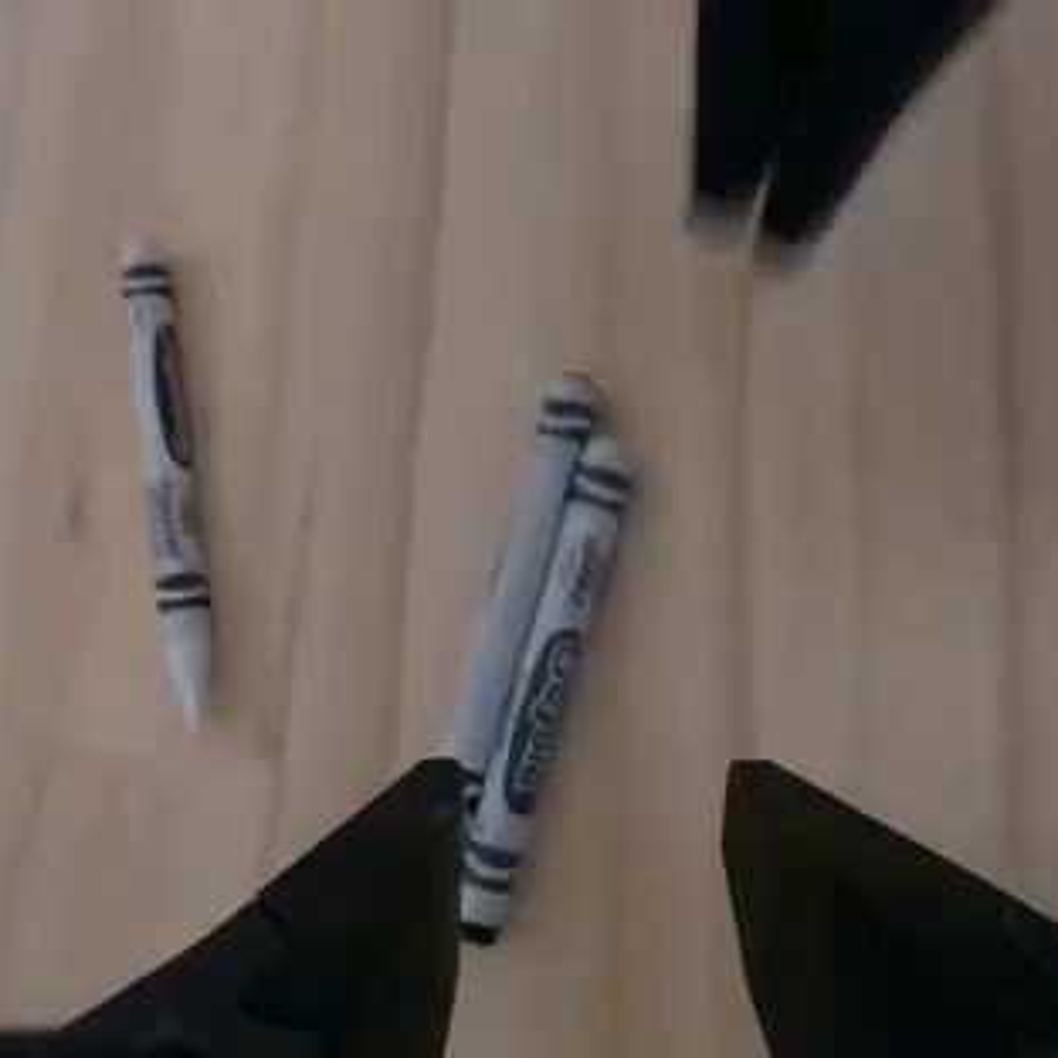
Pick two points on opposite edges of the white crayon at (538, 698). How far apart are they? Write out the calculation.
Physical span ≈ 7.8 cm
Edges: (469, 936), (614, 445)
Span in the image = √((614 − 469)² + (936 − 445)²) = 512 px
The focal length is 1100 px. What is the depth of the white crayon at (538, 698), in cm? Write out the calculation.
Distance = focal length × physical span / span in the image = 1100 × 7.8 / 512 = 16.8 cm
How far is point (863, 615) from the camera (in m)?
0.163
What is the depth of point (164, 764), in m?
0.186
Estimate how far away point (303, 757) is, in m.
0.180
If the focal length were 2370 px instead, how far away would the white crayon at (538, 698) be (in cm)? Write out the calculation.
Distance = focal length × physical span / span in the image = 2370 × 7.8 / 512 = 36.1 cm
